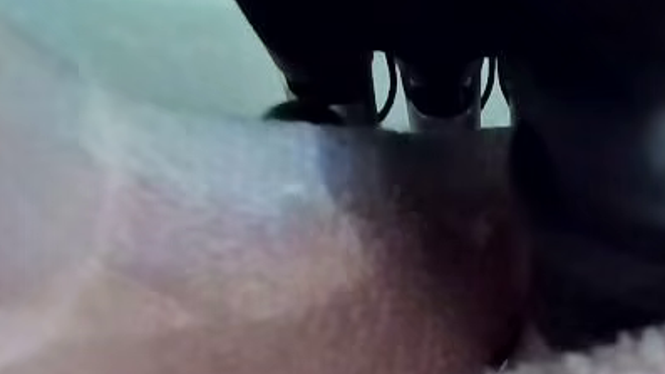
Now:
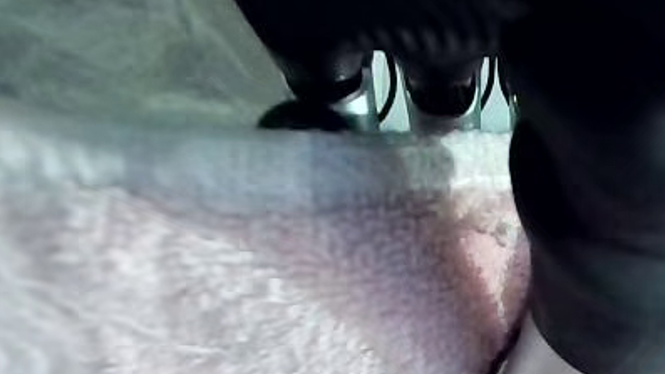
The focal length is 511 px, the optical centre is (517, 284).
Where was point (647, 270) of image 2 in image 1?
moved
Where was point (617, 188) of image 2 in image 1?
on the gripper
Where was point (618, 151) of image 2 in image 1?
on the gripper
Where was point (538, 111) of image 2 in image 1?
on the gripper
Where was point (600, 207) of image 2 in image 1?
on the gripper
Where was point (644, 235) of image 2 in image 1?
on the gripper
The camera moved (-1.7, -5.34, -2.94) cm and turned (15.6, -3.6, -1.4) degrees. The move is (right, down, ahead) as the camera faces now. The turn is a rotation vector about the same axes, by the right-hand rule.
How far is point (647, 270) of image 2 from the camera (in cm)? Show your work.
Same point in image 1: it moved, so can't triangulate
Depth by eye ~ 7.5 cm
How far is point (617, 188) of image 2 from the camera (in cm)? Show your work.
Same point in image 1: it moves with the camera, so can't triangulate
Depth by eye ~ 6.8 cm
